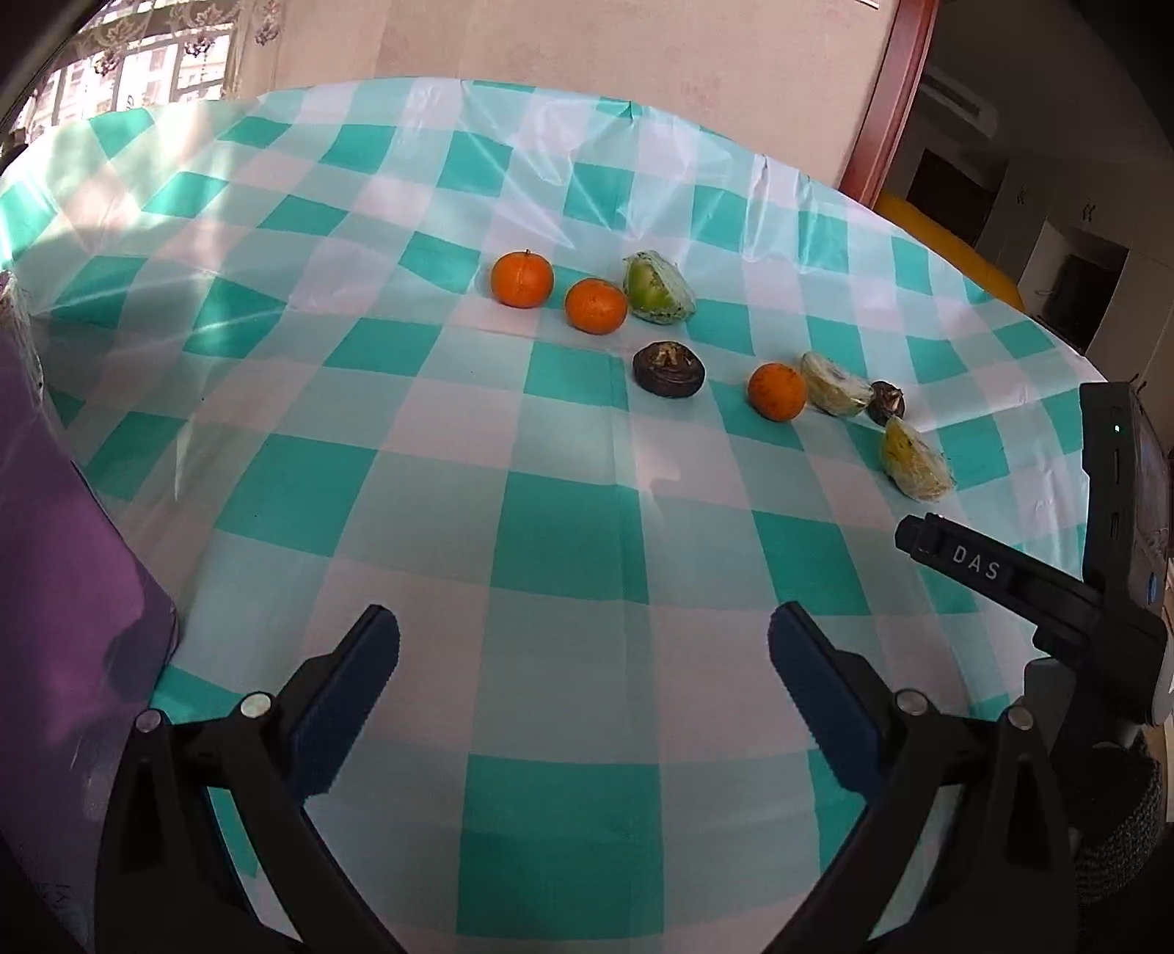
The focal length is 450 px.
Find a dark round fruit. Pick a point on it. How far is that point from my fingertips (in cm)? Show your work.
Where the fingertips would meet: pixel (585, 599), depth ≈ 13.1 cm
Dark round fruit: pixel (670, 370), depth ≈ 24.7 cm
Ahead = object depth − fingertip depth = 24.7 − 13.1 = 11.6 cm
Right of the fingertips ≈ 4.8 cm
Down from the fingertips ≈ -9.7 cm
Distance = √(ahead² + right² + down²) = √(11.6² + 4.8² + (-9.7)²) = 15.9 cm
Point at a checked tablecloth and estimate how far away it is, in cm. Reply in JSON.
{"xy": [557, 529], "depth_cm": 17.3}
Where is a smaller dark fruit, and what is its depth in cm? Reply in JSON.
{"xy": [886, 402], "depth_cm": 30.5}
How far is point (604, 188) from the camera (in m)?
0.33
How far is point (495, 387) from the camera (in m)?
0.23
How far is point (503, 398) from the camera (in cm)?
22.3
